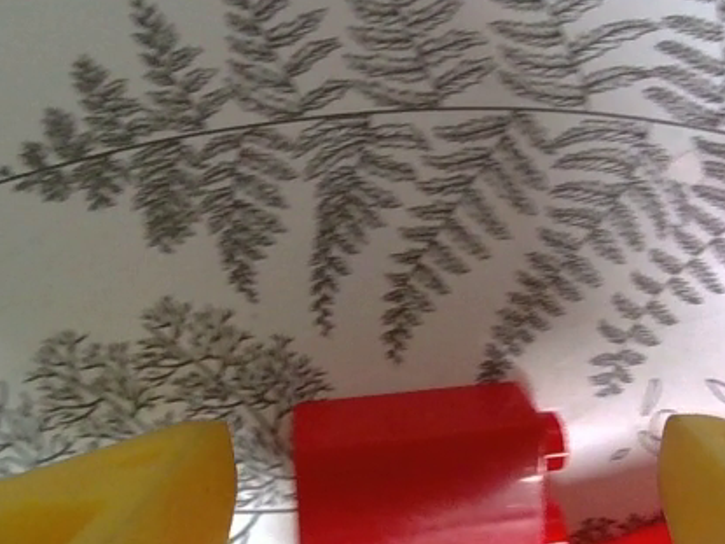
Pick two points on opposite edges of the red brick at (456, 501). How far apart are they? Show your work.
True span ≈ 3.8 cm
Opposite edges: (297, 512), (545, 495)
Span in pixels = √((545 - 297)² + (512 - 495)²) = 249 px
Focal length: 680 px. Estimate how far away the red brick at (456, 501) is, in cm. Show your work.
Distance from the camera = focal length × true span / span in pixels = 680 × 3.8 / 249 = 10.4 cm
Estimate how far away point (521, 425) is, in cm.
10.5
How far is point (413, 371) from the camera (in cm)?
11.4
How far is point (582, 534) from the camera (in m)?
0.12
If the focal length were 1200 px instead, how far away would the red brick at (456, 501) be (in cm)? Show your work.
Distance from the camera = focal length × true span / span in pixels = 1200 × 3.8 / 249 = 18.3 cm
